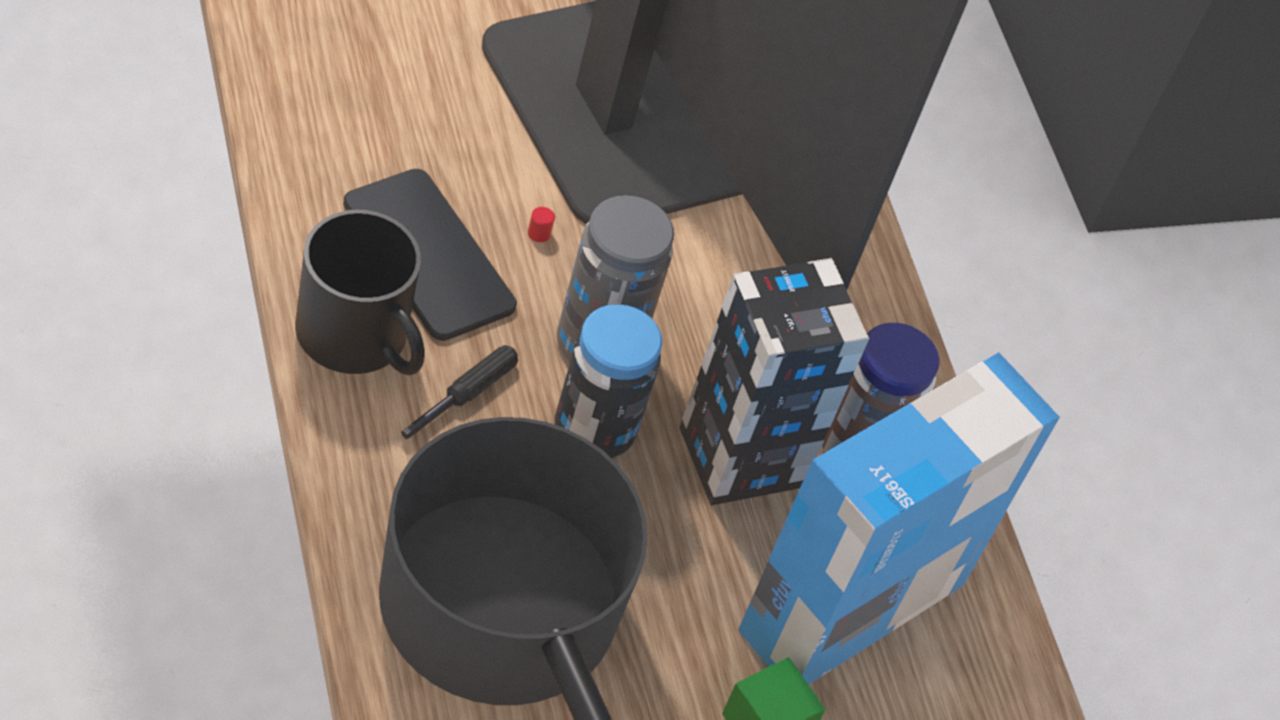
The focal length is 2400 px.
Depth of the box near 771,380 from the viewer? Answer in feet. No need to be exact.
Answer:
The box near 771,380 sits about 5 feet away.
Estimate depth: the mug near 359,271. Answer in feet. No need to be exact.
Answer:
I'd say 6 feet.
is point 1043,484 behind point 450,116 depth-wise
Return a boolean.
Answer:
True
At what distance from the camera does the phone near 447,252 appear? Answer in feet. No need to be exact.
Answer:
Roughly 6 feet.
Please compare point 937,31 and point 387,266 and say which is nearer to the camera.
Answer:
Point 937,31, it seems.
